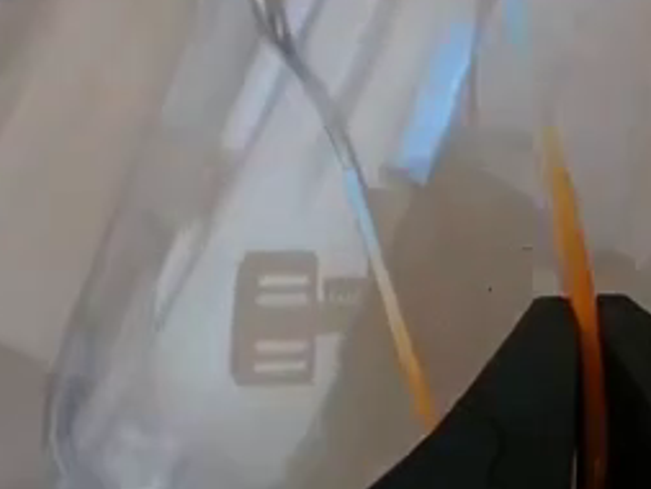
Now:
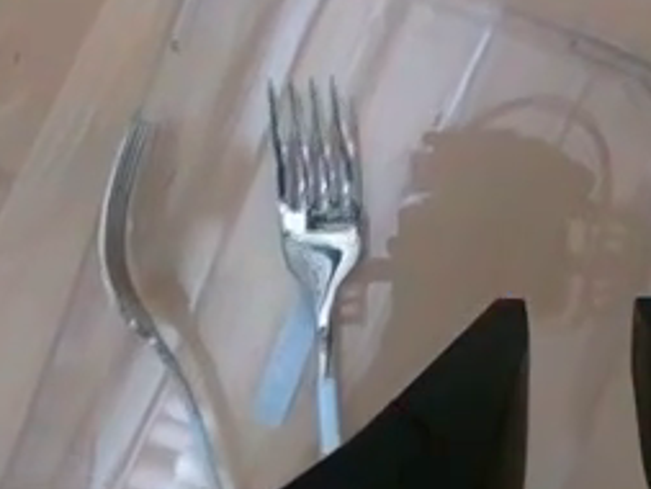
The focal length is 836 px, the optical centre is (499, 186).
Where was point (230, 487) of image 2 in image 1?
[363, 256]
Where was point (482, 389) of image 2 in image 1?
on the gripper
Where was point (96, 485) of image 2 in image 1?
[208, 252]
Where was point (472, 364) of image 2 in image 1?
on the gripper
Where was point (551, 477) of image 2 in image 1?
out of view
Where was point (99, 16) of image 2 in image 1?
out of view
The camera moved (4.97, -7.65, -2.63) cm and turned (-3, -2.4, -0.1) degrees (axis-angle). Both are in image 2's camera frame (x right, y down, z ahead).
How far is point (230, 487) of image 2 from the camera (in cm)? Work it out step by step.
In image 1: (363, 256)
Lens distortion: small
Corrected for the turn = (363, 256) rotated by (3, 2.4, 0.1) degrees = (399, 212)
Parallax in y = 212 - 487 = -275 px
Pixels from centre = 212 - 186 = 26 px
Depth = (focal length × move down - pixels from centre × move ahead) / parallax = (836 × (-7.65) - 26 × (-2.63)) / (-275) = (-6395.4 - (-68.38)) / (-275) = -6327.02 / (-275) = 23.0 cm
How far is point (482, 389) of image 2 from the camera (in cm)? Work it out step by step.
In image 1: it moves with the camera, so can't triangulate
Depth ≈ 7.7 cm
